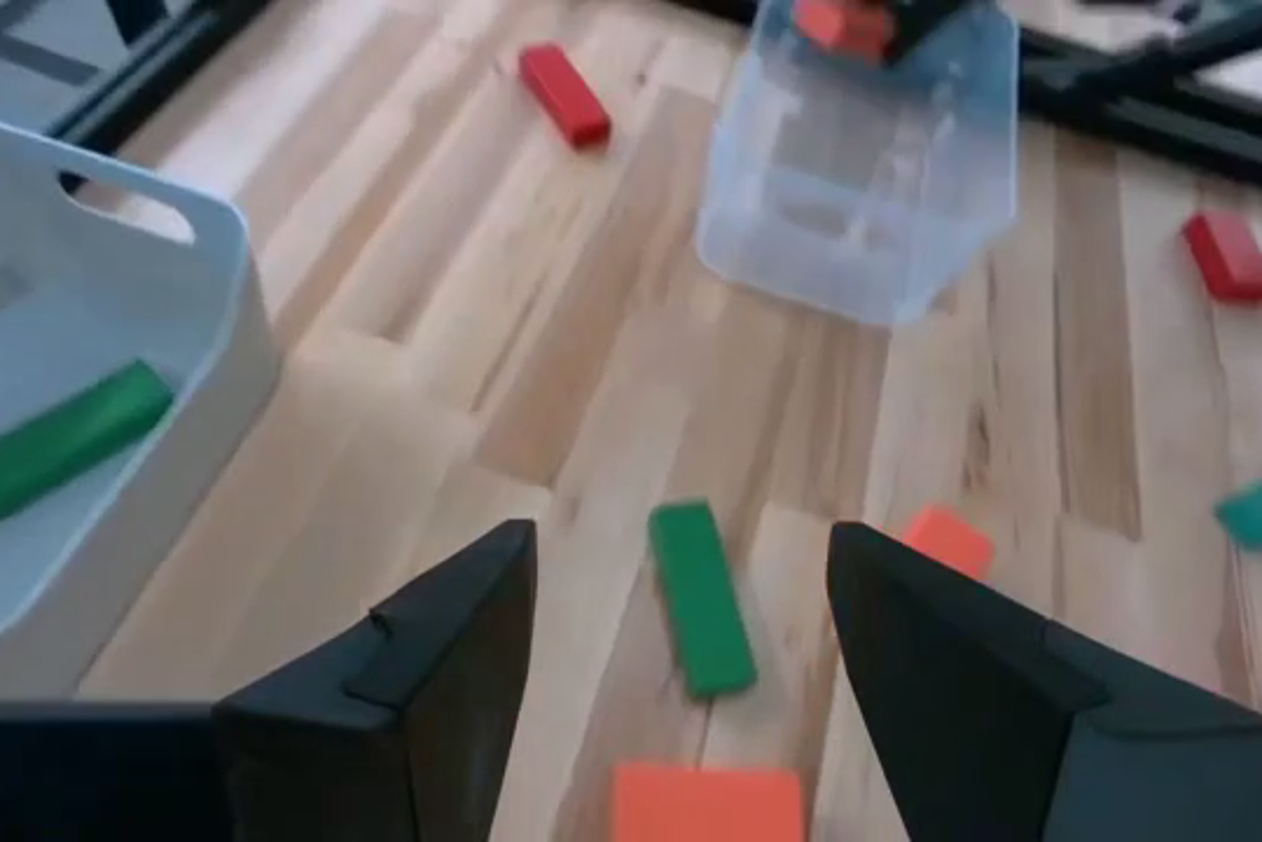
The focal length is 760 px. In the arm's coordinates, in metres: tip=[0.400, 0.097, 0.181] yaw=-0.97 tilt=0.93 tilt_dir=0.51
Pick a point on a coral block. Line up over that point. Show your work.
Coral block: at (709, 803)
Spot straight below the gripper: (592, 772)
Offset right in the picture ~ 0.035 m
Offset up in the picture ~ -0.012 m
Picture right, in the arm's axes = (cos(yaw), sin(yaw)) = (cos(-0.97), sin(-0.97)) = (0.565, -0.825)
Picture up, in the arm's axes = (-sin(yaw), cos(yaw)) = (0.825, 0.565)
Move = offset right * picture right + offset up * picture up = 0.035 * (0.565, -0.825) + (-0.012) * (0.825, 0.565) = (0.010, -0.036) m
Goal = tip + move = (0.400, 0.097) + (0.010, -0.036) = (0.410, 0.061) m
Length of the move = sqrt(0.010**2 + (-0.036)**2) = 0.037 m
Lined up before the move (within 0.02 m)? 0.037 >= 0.02, so no
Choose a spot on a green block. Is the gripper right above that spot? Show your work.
Green block: at (690, 595)
Spot straight below the gripper: (592, 772)
Offset right in the picture ~ 0.034 m
Offset up in the picture ~ 0.062 m
Picture right, in the arm's axes = (cos(yaw), sin(yaw)) = (cos(-0.97), sin(-0.97)) = (0.565, -0.825)
Picture up, in the arm's axes = (-sin(yaw), cos(yaw)) = (0.825, 0.565)
Move = offset right * picture right + offset up * picture up = 0.034 * (0.565, -0.825) + 0.062 * (0.825, 0.565) = (0.070, 0.007) m
Goal = tip + move = (0.400, 0.097) + (0.070, 0.007) = (0.470, 0.104) m
Length of the move = sqrt(0.070**2 + 0.007**2) = 0.070 m
Lined up (within 0.02 m)? 0.070 >= 0.02, so no
